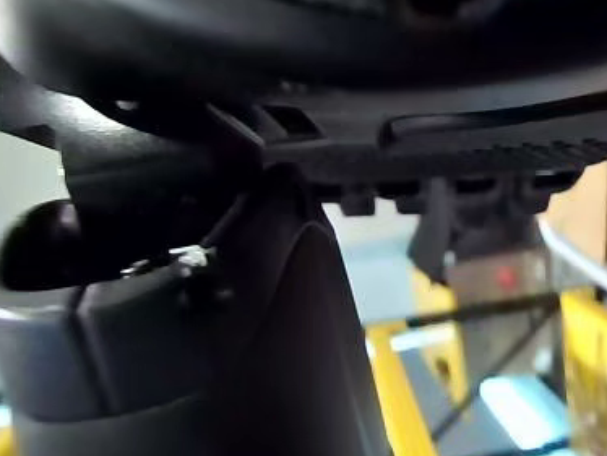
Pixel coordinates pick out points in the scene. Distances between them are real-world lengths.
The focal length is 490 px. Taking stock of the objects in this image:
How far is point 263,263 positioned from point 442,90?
0.030m

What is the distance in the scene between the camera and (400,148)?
2.84 inches

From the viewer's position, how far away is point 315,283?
70 mm

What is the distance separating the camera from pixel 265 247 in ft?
0.206

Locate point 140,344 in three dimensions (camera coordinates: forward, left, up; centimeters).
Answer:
(5.4, 1.6, -1.2)

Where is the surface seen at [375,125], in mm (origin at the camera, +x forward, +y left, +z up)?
(66, -10, 14)

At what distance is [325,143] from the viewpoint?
0.072 m

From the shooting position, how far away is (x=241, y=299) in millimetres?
58

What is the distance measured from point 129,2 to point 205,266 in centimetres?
2.8

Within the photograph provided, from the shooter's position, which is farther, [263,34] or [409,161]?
[409,161]

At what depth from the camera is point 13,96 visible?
75mm

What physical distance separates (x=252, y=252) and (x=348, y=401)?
0.029 m

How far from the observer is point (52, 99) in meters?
0.072

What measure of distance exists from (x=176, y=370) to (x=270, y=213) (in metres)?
0.022

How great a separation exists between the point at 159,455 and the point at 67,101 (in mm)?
46

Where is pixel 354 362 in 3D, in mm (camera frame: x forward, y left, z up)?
(77, -8, -21)

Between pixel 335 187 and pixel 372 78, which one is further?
pixel 335 187

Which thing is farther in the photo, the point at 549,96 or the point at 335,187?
the point at 335,187

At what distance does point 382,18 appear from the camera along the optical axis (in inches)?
2.03

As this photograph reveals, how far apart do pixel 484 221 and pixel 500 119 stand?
49 millimetres

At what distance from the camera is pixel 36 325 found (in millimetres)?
53
